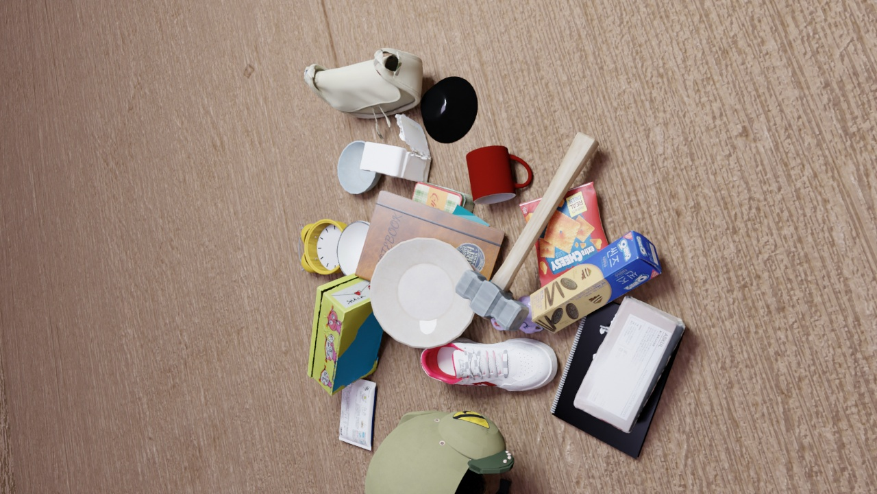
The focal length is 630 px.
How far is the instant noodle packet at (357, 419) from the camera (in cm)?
126.4
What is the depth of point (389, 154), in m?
1.112
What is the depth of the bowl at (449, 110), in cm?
114.5
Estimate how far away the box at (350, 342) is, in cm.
117.8
